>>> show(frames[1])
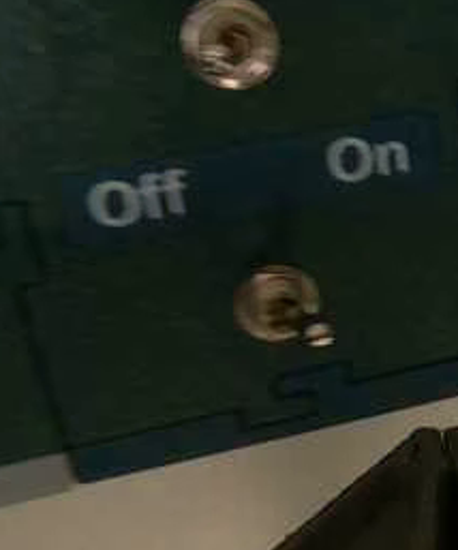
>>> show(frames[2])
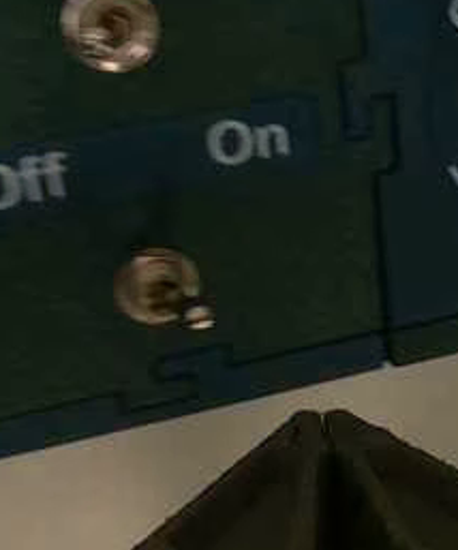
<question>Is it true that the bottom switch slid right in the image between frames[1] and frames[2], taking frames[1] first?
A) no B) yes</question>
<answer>A</answer>
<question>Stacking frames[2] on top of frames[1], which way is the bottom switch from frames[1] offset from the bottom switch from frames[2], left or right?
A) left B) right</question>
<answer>B</answer>
